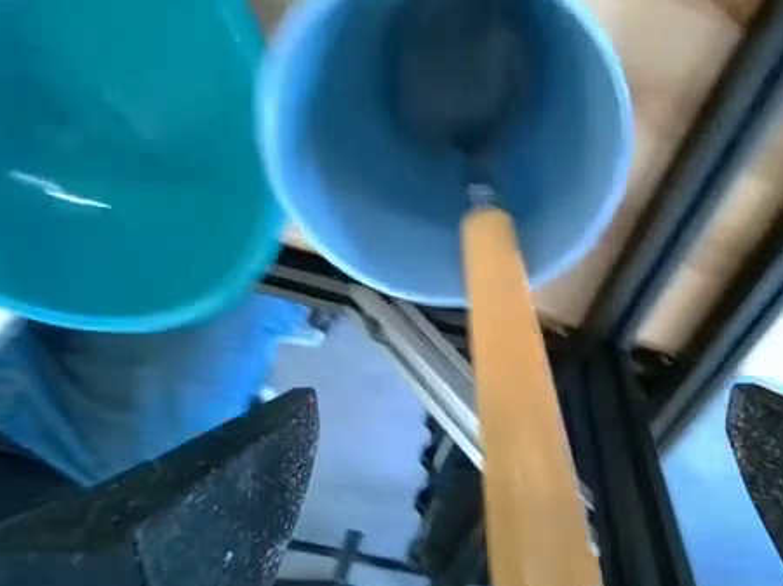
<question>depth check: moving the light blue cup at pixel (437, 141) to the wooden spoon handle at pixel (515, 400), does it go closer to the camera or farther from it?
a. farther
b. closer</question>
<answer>b</answer>
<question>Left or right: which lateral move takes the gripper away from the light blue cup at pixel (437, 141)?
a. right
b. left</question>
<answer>a</answer>
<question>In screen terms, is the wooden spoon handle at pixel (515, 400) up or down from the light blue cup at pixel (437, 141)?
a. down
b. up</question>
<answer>a</answer>
